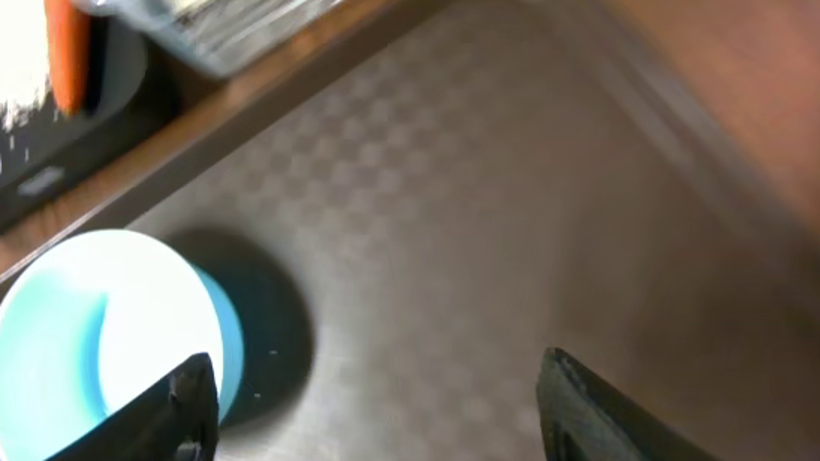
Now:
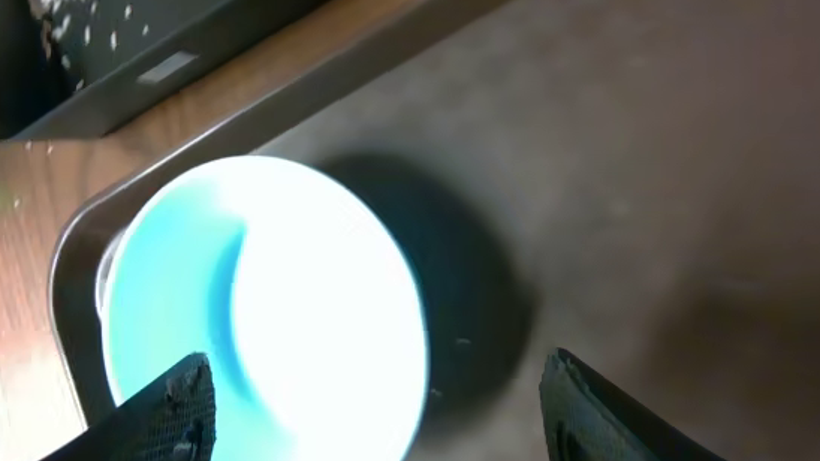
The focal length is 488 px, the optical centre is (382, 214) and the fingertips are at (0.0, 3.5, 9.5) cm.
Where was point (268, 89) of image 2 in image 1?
[122, 187]
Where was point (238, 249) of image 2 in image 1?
[103, 317]
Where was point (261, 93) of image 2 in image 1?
[117, 191]
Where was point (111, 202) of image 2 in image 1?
out of view
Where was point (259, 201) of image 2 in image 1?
[118, 271]
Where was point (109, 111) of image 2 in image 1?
out of view
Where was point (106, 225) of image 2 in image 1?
out of view
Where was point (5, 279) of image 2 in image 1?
out of view
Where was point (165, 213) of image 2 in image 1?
[39, 283]
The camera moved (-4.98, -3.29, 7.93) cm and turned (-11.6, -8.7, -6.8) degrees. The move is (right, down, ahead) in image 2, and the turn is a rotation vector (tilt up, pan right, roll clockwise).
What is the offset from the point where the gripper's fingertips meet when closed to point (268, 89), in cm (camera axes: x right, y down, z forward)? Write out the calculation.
Same point in image 1: (122, 187)
Lens distortion: small
Without the rotation = (122, 187) rotated by (11.6, 8.7, 6.8) degrees = (214, 65)
Shift in x = 214 - 268 = -54 px
Pixels from centre = 214 - 382 = -168 px
Depth = (focal length · move right - pixels from centre · move ahead) / shift = (488 · (-4.98) - (-168) · 7.93) / (-54) = (-2430.24 - (-1332.24)) / (-54) = -1098 / (-54) = 20.3 cm
Right of the camera = (x - centre x) · depth / focal length = (268 - 382) · 20.3 / 488 = -4.7 cm
Down from the camera = (y - centre y) · depth / focal length = (89 - 214) · 20.3 / 488 = -5.2 cm
From the fingertips = (right, down, depth) - fingertips = (-4.7, -5.2, 20.3) - (0.0, 3.5, 9.5) = (-4.7, -8.7, 10.8) cm
Between the fingers? no
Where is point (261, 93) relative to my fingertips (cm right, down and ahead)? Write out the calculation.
Same point in image 1: (117, 191)
Lens distortion: small
Without the rotation = (117, 191) rotated by (11.6, 8.7, 6.8) degrees = (209, 68)
Shift in x = 209 - 261 = -52 px
Pixels from centre = 209 - 382 = -173 px
Depth = (focal length · move right - pixels from centre · move ahead) / shift = (488 · (-4.98) - (-173) · 7.93) / (-52) = (-2430.24 - (-1371.89)) / (-52) = -1058.35 / (-52) = 20.4 cm
Right of the camera = (x - centre x) · depth / focal length = (261 - 382) · 20.4 / 488 = -5.1 cm
Down from the camera = (y - centre y) · depth / focal length = (93 - 214) · 20.4 / 488 = -5.1 cm
From the fingertips = (right, down, depth) - fingertips = (-5.1, -5.1, 20.4) - (0.0, 3.5, 9.5) = (-5.1, -8.6, 10.9) cm
Between the fingers? no
